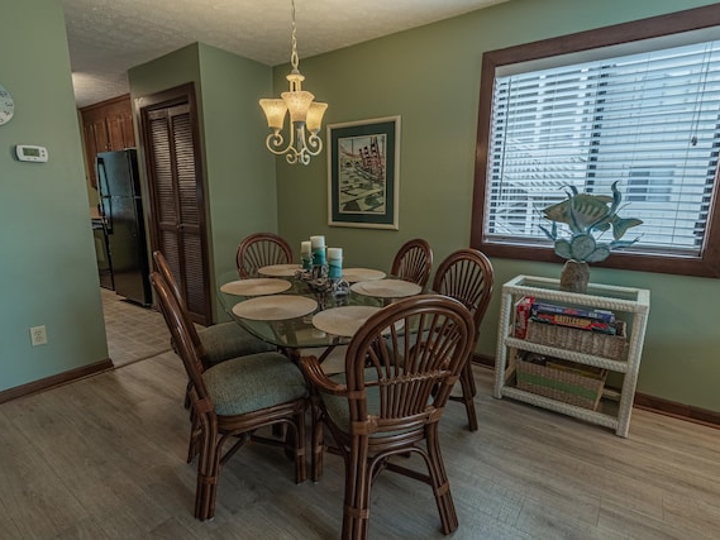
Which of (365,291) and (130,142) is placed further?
(130,142)

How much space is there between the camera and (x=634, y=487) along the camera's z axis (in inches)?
63.7

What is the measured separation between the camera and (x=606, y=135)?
2.19 meters

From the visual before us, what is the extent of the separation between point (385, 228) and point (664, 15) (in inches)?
78.6

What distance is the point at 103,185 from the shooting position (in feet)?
13.6

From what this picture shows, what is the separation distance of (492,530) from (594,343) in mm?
1112

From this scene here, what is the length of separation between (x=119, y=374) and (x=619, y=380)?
325 centimetres

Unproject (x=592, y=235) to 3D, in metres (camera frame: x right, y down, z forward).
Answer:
(1.34, -0.20, 2.18)

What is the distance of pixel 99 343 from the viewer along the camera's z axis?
2.64 meters

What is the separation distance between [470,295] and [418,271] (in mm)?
441

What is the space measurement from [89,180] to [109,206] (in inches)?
69.7

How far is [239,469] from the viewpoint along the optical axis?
1735 mm

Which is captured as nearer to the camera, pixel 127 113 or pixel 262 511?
pixel 262 511

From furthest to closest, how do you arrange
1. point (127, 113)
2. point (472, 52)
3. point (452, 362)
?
point (127, 113)
point (472, 52)
point (452, 362)

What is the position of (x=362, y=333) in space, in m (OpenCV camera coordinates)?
(0.01, 0.18, 1.06)

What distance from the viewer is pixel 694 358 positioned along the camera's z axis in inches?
81.3

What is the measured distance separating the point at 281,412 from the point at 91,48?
329cm

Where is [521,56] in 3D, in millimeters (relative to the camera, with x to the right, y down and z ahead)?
(986, -1301, 2306)

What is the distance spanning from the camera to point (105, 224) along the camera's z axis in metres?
4.26

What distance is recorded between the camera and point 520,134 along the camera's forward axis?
2474mm

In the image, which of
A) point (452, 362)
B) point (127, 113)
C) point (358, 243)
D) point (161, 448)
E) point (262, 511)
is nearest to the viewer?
point (452, 362)

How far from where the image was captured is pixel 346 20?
2560 millimetres

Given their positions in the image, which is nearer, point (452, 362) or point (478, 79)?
point (452, 362)
